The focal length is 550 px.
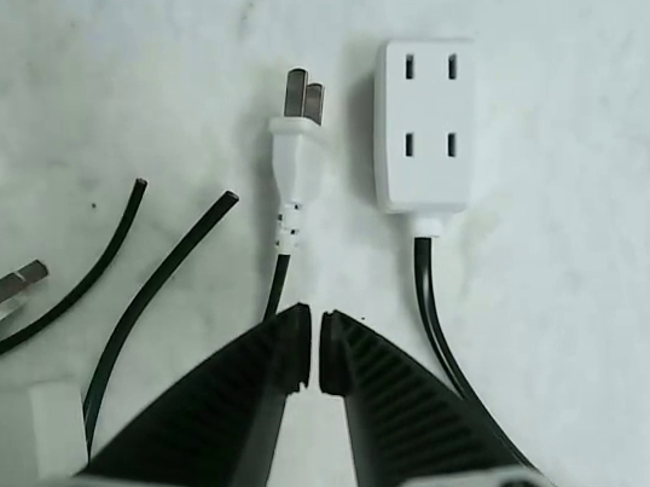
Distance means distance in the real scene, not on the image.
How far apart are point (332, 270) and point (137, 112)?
0.269ft

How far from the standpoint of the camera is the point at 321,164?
0.549 ft

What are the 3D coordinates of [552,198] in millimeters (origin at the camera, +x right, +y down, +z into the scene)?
(71, -14, 170)

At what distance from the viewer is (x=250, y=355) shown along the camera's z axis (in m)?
0.113

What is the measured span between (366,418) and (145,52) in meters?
0.141

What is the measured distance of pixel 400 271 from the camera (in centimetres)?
17.4

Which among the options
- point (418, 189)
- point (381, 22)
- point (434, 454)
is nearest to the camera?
point (434, 454)

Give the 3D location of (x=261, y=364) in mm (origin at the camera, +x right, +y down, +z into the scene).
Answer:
(-13, 24, 111)

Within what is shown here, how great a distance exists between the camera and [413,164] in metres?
0.154

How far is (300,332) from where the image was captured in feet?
0.407

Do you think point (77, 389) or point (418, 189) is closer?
point (418, 189)

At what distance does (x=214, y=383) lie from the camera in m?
0.105

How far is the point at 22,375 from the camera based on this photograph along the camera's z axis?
0.597 feet

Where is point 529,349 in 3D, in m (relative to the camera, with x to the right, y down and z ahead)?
(0.064, 0.033, 0.170)

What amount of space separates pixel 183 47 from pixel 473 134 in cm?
9.7

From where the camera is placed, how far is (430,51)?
15.5 cm

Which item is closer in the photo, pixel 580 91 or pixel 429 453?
pixel 429 453

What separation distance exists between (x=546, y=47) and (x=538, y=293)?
0.251 ft

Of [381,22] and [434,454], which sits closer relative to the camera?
[434,454]

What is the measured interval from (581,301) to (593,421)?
37 mm

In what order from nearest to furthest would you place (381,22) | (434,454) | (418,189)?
(434,454), (418,189), (381,22)

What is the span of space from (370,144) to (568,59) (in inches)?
2.61

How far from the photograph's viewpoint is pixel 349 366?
0.371 ft
